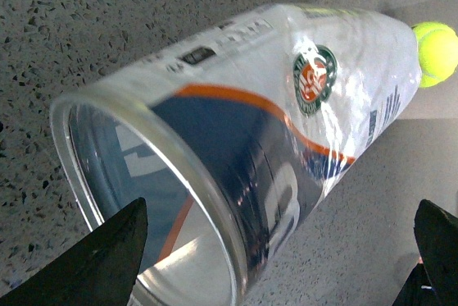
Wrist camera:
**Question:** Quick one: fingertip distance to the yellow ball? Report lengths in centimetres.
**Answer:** 31.7

